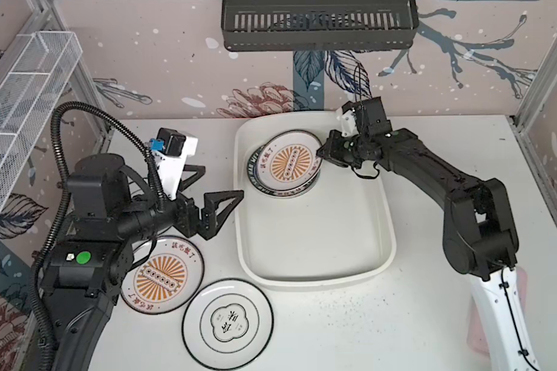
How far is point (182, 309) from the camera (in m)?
0.884
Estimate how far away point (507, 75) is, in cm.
117.1
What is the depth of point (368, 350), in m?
0.851
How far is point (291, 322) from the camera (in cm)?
88.0
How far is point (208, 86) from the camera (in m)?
1.187
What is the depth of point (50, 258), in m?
0.495
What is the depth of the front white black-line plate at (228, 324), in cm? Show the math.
Edges: (195, 292), (260, 357)
Actual size ≈ 18.3 cm
Apparent size = √((260 − 195)² + (357 − 292)²) = 92 px
Focal length ≈ 440 px
Distance from the camera = focal length × actual size ÷ apparent size = 440 × 18.3 ÷ 92 = 87.5 cm
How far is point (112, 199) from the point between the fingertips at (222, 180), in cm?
19.5
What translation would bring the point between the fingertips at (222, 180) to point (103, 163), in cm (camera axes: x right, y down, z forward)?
-12.2, -2.8, -15.7
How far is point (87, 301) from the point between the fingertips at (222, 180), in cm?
27.9
